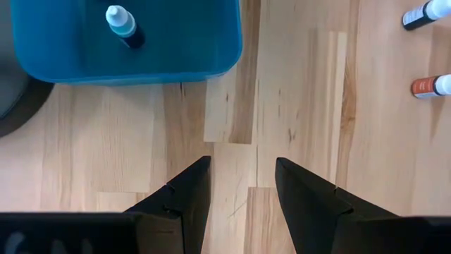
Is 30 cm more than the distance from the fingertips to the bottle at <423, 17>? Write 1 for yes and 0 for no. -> 1
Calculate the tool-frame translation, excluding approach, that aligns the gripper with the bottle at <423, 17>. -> right by 17.1 cm, then up by 8.1 cm
